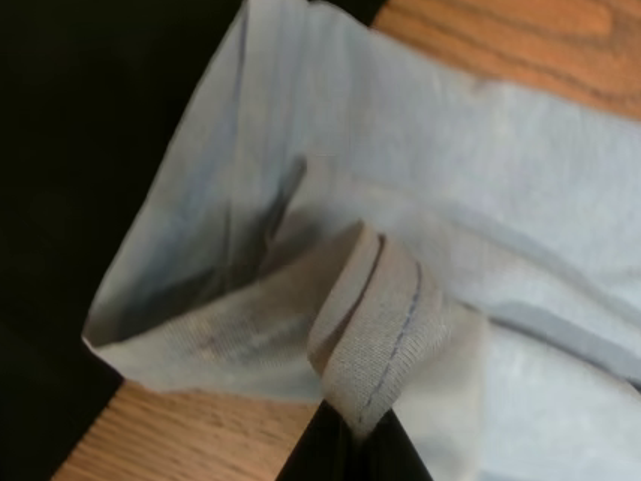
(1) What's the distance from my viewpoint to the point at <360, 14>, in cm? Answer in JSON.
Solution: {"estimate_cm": 15.8}
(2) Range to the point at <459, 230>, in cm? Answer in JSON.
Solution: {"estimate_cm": 16.5}
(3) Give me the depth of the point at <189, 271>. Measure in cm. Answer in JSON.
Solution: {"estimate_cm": 16.4}
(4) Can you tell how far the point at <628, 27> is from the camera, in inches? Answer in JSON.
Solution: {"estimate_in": 6.2}
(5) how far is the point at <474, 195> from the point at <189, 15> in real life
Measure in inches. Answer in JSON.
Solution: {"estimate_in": 4.2}
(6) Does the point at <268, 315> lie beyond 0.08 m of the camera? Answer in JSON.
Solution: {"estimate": true}
